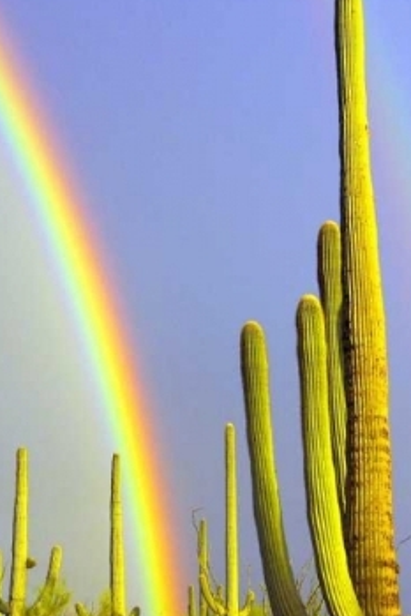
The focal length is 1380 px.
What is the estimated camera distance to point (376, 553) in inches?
413

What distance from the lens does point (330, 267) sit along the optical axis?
1162 cm

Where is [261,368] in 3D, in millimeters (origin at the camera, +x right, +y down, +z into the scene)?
(473, 503, 11538)

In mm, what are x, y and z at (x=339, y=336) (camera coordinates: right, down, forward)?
(1115, 235, 11459)

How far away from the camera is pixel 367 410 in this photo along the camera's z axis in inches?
420

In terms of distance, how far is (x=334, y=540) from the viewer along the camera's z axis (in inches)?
404

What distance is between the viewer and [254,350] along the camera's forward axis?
38.0 ft

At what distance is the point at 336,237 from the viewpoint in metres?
11.7

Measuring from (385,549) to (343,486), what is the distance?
0.83 metres

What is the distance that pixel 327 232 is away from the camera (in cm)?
1171

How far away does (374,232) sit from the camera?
11102 millimetres

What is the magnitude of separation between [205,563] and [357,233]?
15.2 m

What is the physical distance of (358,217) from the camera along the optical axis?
11.1 m

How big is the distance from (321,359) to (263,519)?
54.3 inches

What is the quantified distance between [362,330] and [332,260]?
101cm

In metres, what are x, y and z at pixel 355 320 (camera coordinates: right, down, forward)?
(1.18, 0.10, 10.83)

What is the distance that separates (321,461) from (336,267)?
183 cm

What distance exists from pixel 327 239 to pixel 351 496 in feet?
7.51
